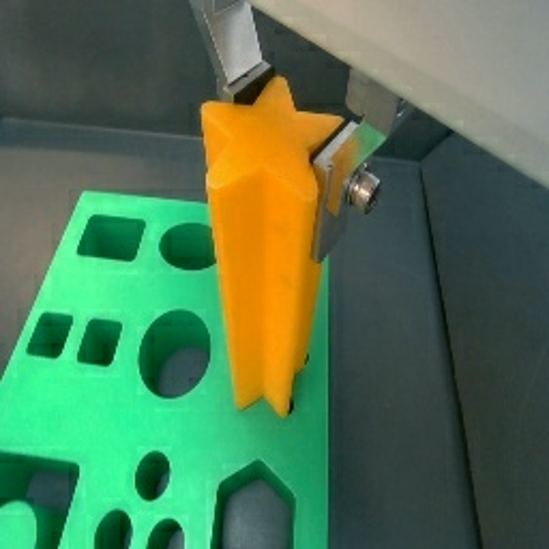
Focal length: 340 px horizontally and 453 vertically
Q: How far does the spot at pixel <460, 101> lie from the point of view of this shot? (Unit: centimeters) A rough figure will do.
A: 7 centimeters.
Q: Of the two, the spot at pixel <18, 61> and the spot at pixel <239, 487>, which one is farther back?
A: The spot at pixel <18, 61>.
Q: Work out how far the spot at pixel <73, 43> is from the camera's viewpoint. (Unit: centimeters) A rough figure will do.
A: 37 centimeters.
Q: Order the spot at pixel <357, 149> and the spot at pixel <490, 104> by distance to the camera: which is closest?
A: The spot at pixel <490, 104>.
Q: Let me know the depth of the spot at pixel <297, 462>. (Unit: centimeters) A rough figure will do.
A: 21 centimeters.
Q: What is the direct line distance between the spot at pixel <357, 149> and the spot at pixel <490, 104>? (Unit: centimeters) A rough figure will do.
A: 5 centimeters.
